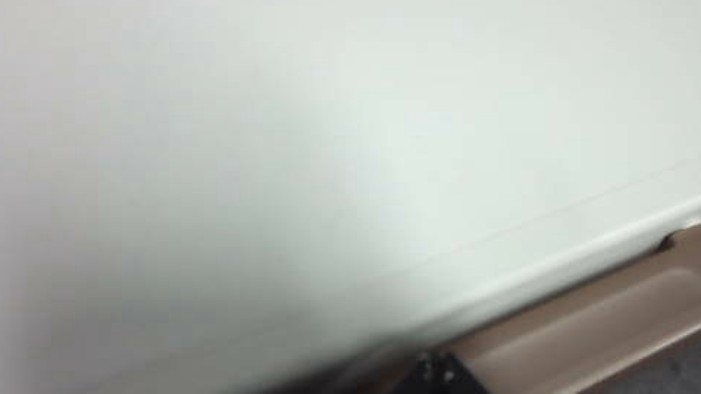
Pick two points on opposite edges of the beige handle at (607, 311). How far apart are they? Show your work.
True span ~ 2.3 cm
Edges: (592, 282), (634, 365)
Span in pixels = sqrt((634 - 592)**2 + (365 - 282)**2) = 93 px
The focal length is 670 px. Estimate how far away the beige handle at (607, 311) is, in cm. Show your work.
Distance = focal length * true span / span in pixels = 670 * 2.3 / 93 = 16.6 cm
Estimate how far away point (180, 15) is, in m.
0.186
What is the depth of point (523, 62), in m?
0.194
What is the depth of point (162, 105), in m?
0.168
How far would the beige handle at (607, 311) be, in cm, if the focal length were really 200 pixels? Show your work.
Distance = focal length * true span / span in pixels = 200 * 2.3 / 93 = 4.9 cm
